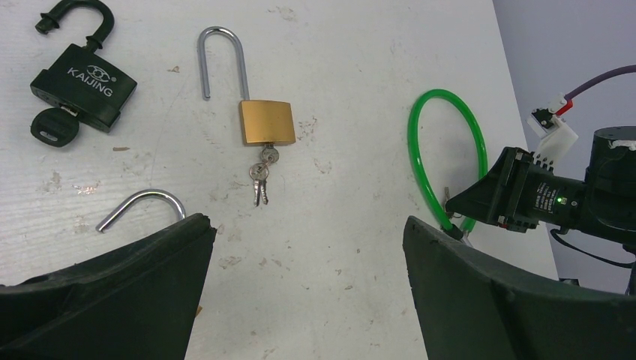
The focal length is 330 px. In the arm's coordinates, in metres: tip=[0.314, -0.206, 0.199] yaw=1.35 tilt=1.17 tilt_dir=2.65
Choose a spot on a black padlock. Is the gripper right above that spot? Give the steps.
Black padlock: at (82, 85)
Going straight down, the gripper lands at: (204, 236)
Offset right in the image ≈ -0.108 m
Offset up in the image ≈ 0.109 m
Image right, in the arm's axes = (cos(yaw), sin(yaw)) = (cos(1.35), sin(1.35)) = (0.219, 0.976)
Image up, in the arm's axes = (-sin(yaw), cos(yaw)) = (-0.976, 0.219)
Move = offset right × image right + offset up × image up = -0.108 × (0.219, 0.976) + 0.109 × (-0.976, 0.219) = (-0.130, -0.082) m
Target = tip + move = (0.314, -0.206) + (-0.130, -0.082) = (0.184, -0.288) m
Length of the move = √((-0.130)² + (-0.082)²) = 0.154 m
Lined up (within 0.02 m)? 0.154 ≥ 0.02, so no
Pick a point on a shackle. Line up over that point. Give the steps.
Shackle: at (47, 24)
Going straight down, the gripper lands at: (204, 236)
Offset right in the image ≈ -0.140 m
Offset up in the image ≈ 0.161 m
Image right, in the arm's axes = (cos(yaw), sin(yaw)) = (cos(1.35), sin(1.35)) = (0.219, 0.976)
Image up, in the arm's axes = (-sin(yaw), cos(yaw)) = (-0.976, 0.219)
Move = offset right × image right + offset up × image up = -0.140 × (0.219, 0.976) + 0.161 × (-0.976, 0.219) = (-0.188, -0.101) m
Target = tip + move = (0.314, -0.206) + (-0.188, -0.101) = (0.126, -0.307) m
Length of the move = √((-0.188)² + (-0.101)²) = 0.213 m
Already lined up (within 0.02 m)? 0.213 ≥ 0.02, so no
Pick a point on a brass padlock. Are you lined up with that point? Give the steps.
Brass padlock: at (265, 115)
Going straight down, the gripper lands at: (204, 236)
Offset right in the image ≈ 0.047 m
Offset up in the image ≈ 0.125 m
Image right, in the arm's axes = (cos(yaw), sin(yaw)) = (cos(1.35), sin(1.35)) = (0.219, 0.976)
Image up, in the arm's axes = (-sin(yaw), cos(yaw)) = (-0.976, 0.219)
Move = offset right × image right + offset up × image up = 0.047 × (0.219, 0.976) + 0.125 × (-0.976, 0.219) = (-0.112, 0.073) m
Target = tip + move = (0.314, -0.206) + (-0.112, 0.073) = (0.202, -0.133) m
Length of the move = √((-0.112)² + 0.073²) = 0.134 m
Lined up (within 0.02 m)? 0.134 ≥ 0.02, so no
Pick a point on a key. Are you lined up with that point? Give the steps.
Key: at (259, 172)
Going straight down, the gripper lands at: (204, 236)
Offset right in the image ≈ 0.048 m
Offset up in the image ≈ 0.067 m
Image right, in the arm's axes = (cos(yaw), sin(yaw)) = (cos(1.35), sin(1.35)) = (0.219, 0.976)
Image up, in the arm's axes = (-sin(yaw), cos(yaw)) = (-0.976, 0.219)
Move = offset right × image right + offset up × image up = 0.048 × (0.219, 0.976) + 0.067 × (-0.976, 0.219) = (-0.055, 0.062) m
Target = tip + move = (0.314, -0.206) + (-0.055, 0.062) = (0.259, -0.144) m
Length of the move = √((-0.055)² + 0.062²) = 0.083 m
Lined up (within 0.02 m)? 0.083 ≥ 0.02, so no
